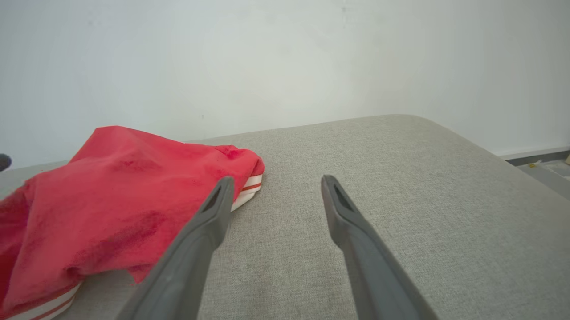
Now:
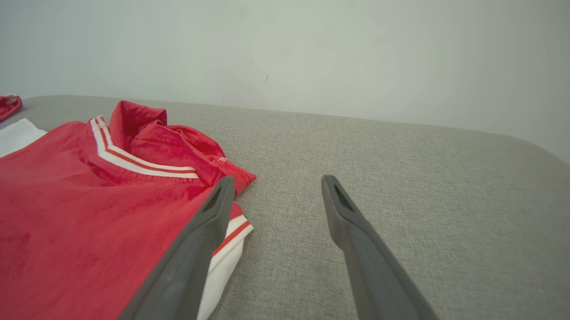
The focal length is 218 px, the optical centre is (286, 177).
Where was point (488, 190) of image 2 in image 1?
[366, 149]
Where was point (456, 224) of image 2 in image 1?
[342, 173]
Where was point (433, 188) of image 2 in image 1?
[328, 157]
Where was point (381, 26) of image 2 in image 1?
[279, 58]
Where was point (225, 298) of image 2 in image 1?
hidden
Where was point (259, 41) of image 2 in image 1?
[187, 86]
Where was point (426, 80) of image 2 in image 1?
[326, 91]
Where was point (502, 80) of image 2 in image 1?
[378, 78]
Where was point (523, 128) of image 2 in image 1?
[407, 109]
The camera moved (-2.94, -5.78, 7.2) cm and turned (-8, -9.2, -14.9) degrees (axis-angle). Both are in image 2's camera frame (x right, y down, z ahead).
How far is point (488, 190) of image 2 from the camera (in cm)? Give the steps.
Match in image 1: (366, 149)
Lens distortion: too large to triangulate
Depth ~ 21.6 cm
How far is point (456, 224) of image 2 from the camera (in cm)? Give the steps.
Match in image 1: (342, 173)
Lens distortion: small
Without the rotation = (342, 173) rotated by (8, 9.2, 14.9) degrees = (385, 162)
Parallax in x = 385 - 456 = -71 px
Pixels from centre = 385 - 286 = 99 px
Depth = (focal length * move right - pixels from centre * move ahead) / parallax = (218 * (-2.94) - 99 * 7.2) / (-71) = (-640.92 - 712.8) / (-71) = -1353.72 / (-71) = 19.1 cm
